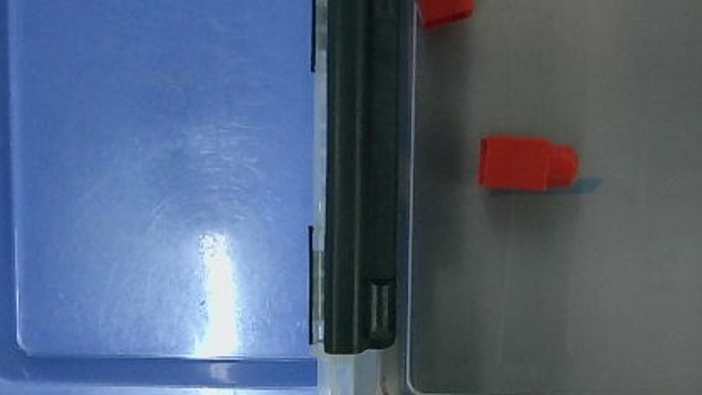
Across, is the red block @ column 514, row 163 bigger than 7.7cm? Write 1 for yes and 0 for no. 0
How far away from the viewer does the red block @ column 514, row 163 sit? 46.6cm
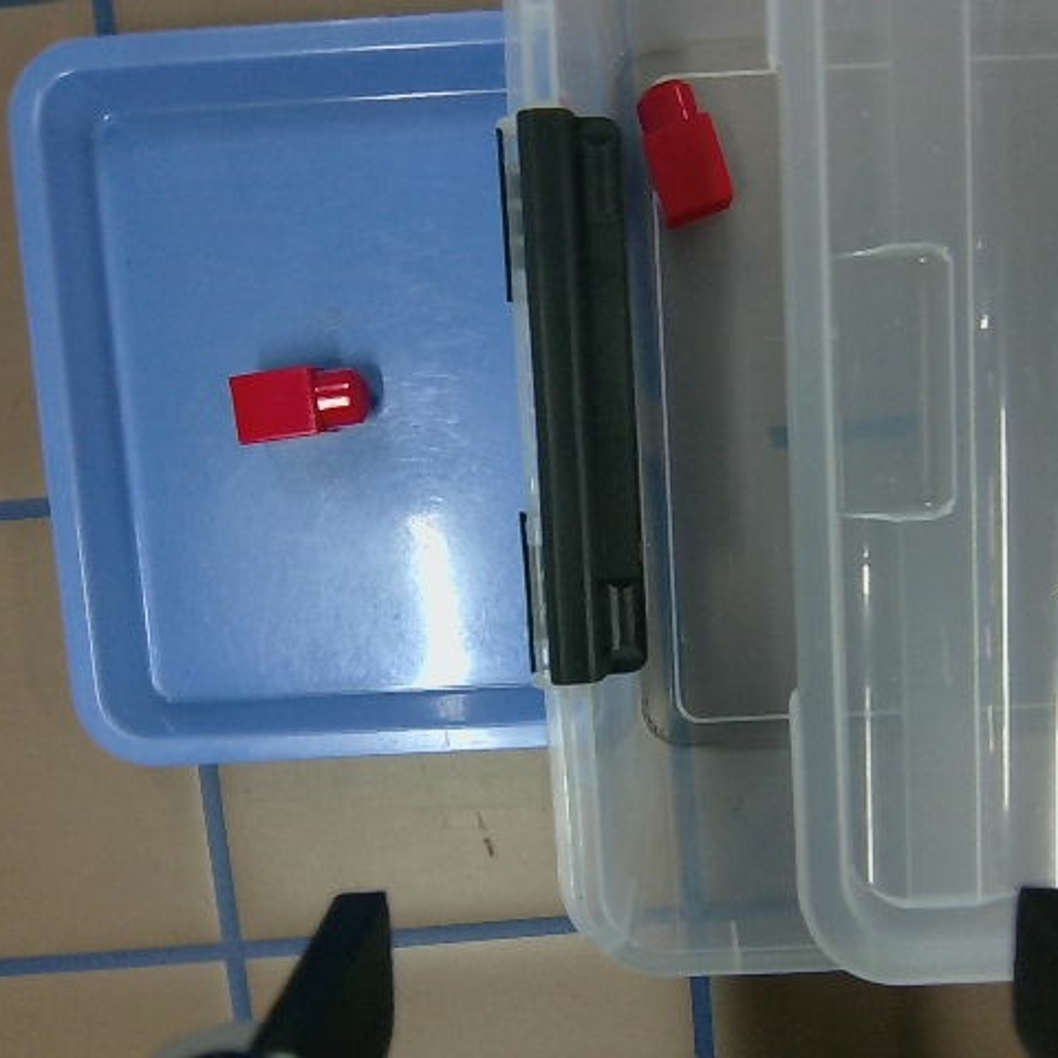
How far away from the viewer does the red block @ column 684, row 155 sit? 44.0cm
